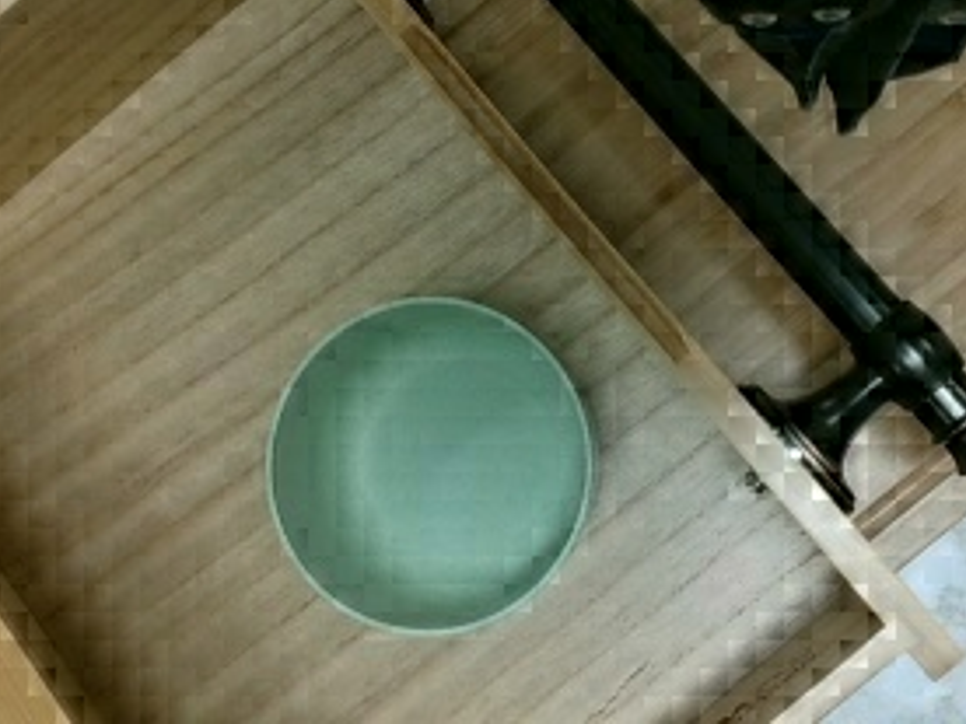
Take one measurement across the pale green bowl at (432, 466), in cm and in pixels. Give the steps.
Real size ≈ 11.2 cm
Edge pixels: (286, 538), (574, 394)
Size in the image = √((574 - 286)² + (538 - 394)²) = 322 px
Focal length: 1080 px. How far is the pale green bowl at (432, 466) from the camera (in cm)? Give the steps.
Distance = focal length × real size / size in the image = 1080 × 11.2 / 322 = 37.6 cm
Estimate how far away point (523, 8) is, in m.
0.43
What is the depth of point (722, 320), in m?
0.42
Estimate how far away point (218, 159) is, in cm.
43.4
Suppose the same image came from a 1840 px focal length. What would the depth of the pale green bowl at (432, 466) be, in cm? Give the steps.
Distance = focal length × real size / size in the image = 1840 × 11.2 / 322 = 64.0 cm
